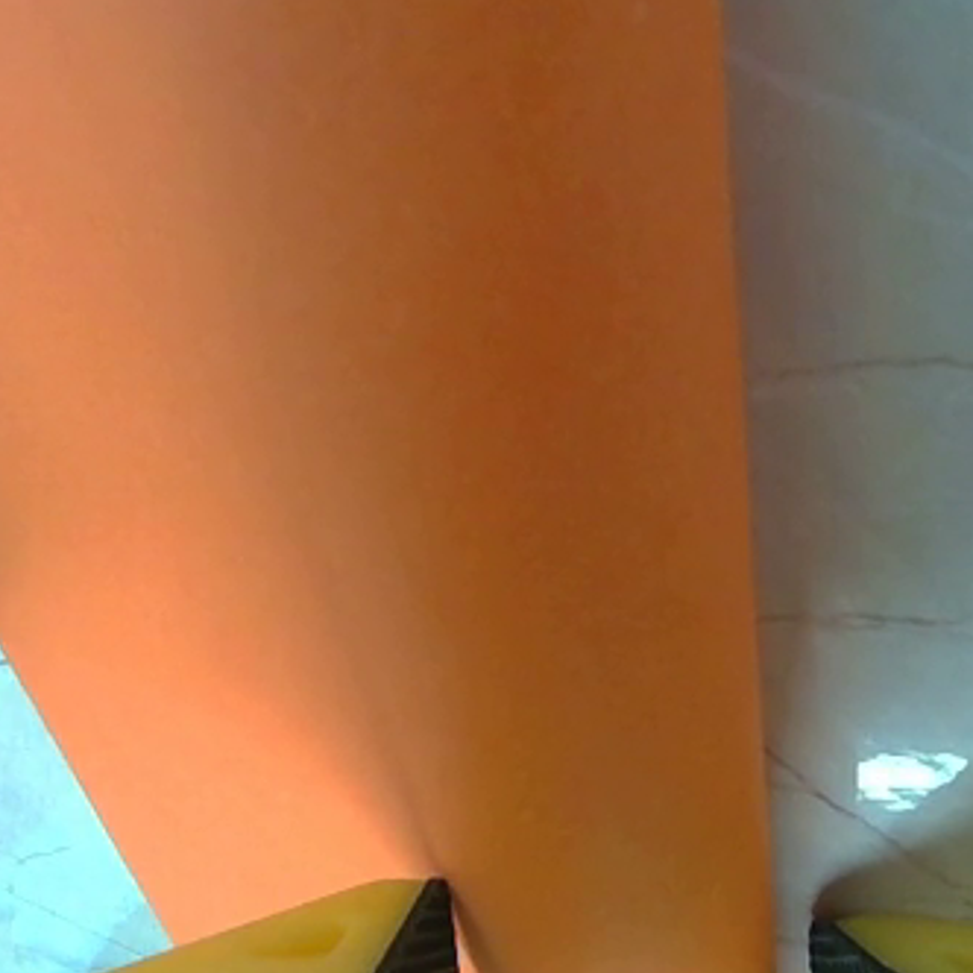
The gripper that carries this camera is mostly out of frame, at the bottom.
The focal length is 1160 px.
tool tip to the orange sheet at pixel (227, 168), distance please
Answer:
2.6 inches
